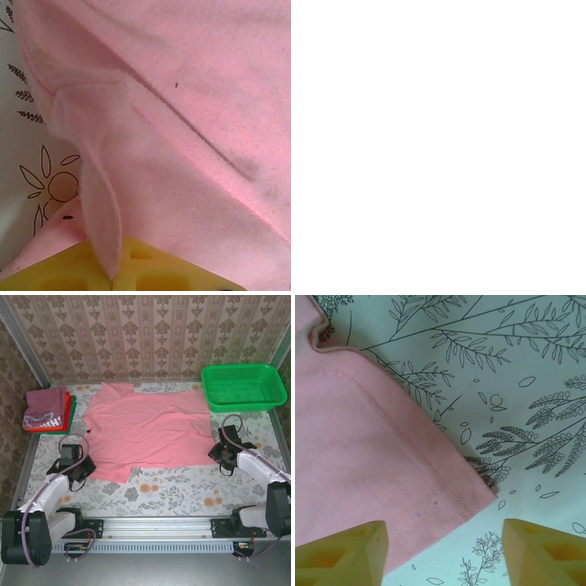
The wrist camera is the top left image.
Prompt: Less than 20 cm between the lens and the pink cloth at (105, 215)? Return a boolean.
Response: True

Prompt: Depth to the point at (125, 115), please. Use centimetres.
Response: About 11.5 cm

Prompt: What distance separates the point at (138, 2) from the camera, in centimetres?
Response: About 11.6 cm

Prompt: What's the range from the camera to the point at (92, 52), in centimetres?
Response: About 11.0 cm

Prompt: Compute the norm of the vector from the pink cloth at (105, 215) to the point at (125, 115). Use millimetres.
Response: About 35 mm

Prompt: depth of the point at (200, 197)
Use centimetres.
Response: About 13.5 cm

